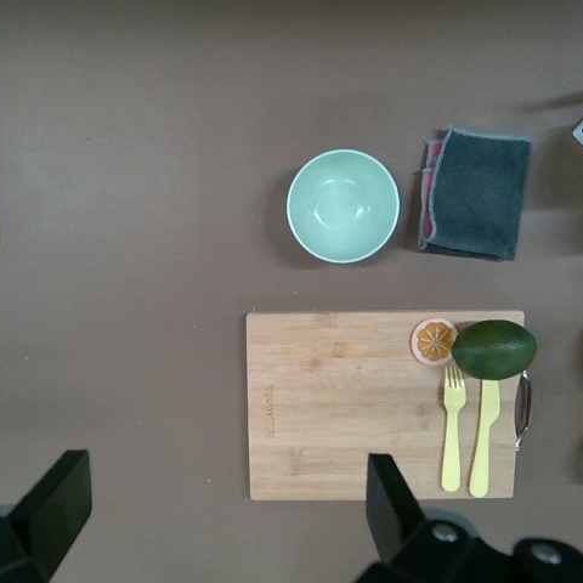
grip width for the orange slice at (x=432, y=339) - 47 mm.
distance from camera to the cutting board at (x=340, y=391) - 571 mm.
